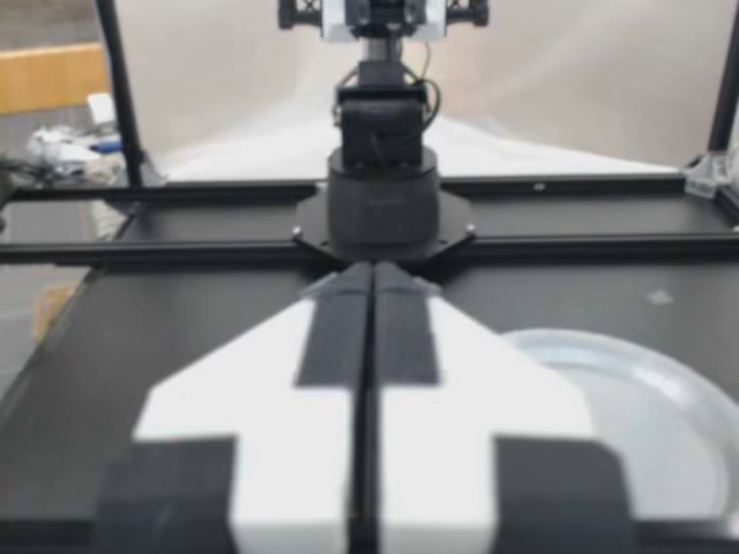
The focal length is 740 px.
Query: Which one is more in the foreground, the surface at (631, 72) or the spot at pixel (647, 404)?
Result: spot at pixel (647, 404)
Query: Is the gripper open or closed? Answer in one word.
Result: Closed
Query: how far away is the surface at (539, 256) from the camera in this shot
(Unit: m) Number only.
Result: 0.793
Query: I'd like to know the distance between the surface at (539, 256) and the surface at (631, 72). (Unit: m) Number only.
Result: 0.329
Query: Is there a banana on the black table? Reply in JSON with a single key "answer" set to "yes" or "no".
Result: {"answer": "no"}
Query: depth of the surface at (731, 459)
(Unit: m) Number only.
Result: 0.508
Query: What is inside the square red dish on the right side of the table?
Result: The dish on the right is round and clear or whitish, not square and red, and it looks empty.
